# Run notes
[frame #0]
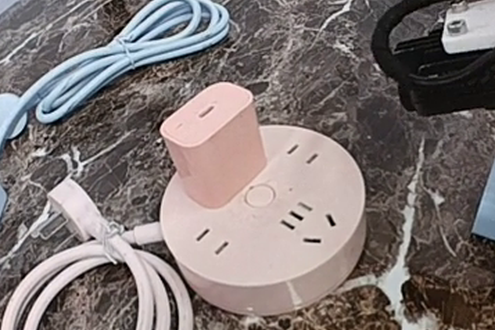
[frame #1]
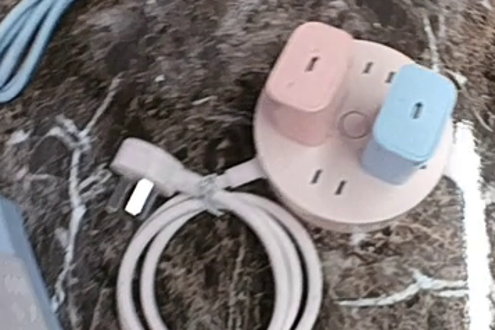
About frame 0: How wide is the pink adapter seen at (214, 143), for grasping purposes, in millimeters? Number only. 43
